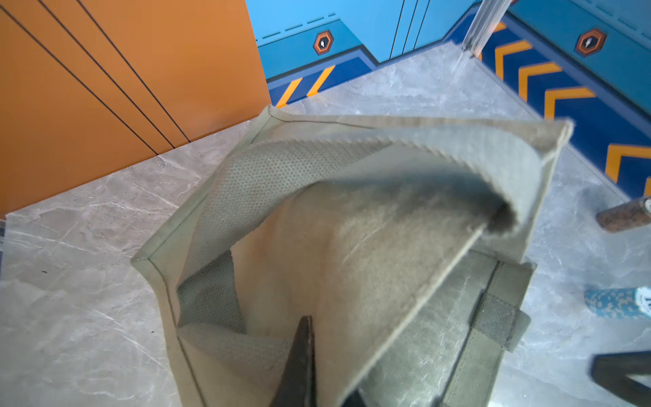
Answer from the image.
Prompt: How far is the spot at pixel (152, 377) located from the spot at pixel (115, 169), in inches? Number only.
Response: 15.2

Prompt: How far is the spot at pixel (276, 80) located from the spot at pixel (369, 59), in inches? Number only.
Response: 9.4

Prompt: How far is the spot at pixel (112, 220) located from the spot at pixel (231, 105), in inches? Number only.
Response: 12.5

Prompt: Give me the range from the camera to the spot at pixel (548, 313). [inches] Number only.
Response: 14.5

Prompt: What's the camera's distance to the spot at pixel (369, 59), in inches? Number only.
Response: 22.0

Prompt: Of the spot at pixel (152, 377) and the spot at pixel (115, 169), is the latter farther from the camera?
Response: yes

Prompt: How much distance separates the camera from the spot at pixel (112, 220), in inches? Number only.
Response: 17.6

